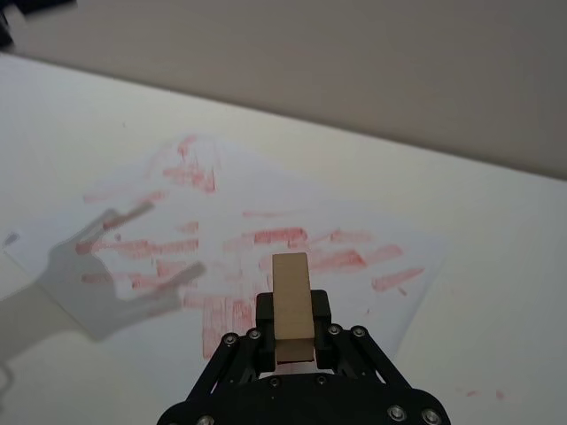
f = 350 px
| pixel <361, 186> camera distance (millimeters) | 315 |
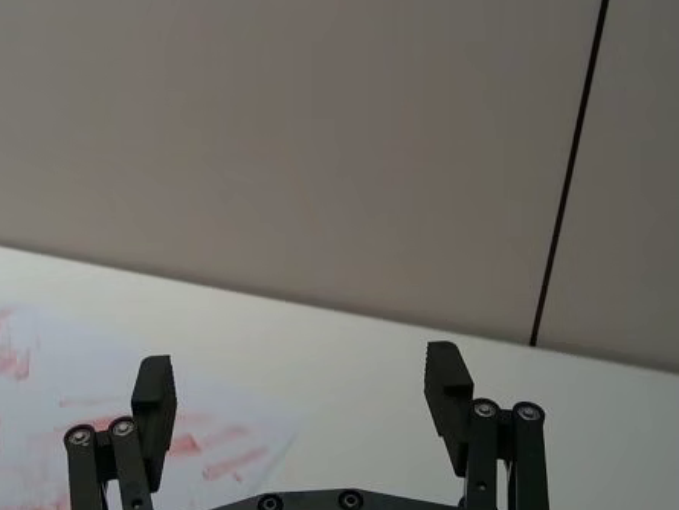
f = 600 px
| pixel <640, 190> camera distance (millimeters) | 438 |
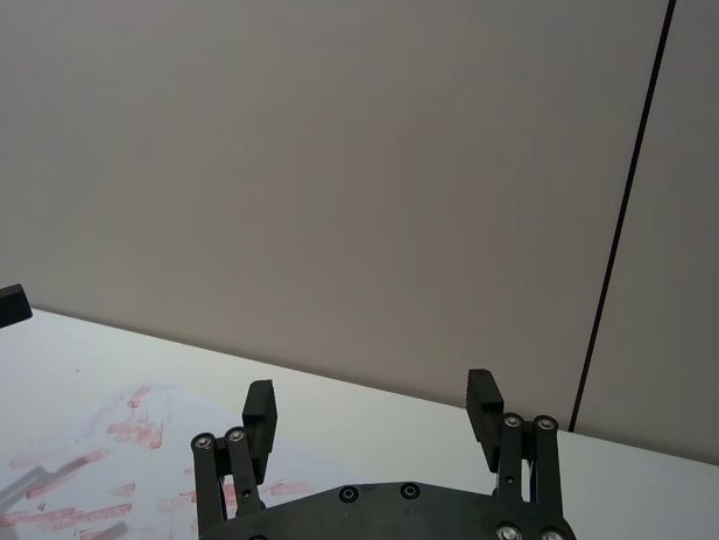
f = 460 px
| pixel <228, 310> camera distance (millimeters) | 535 |
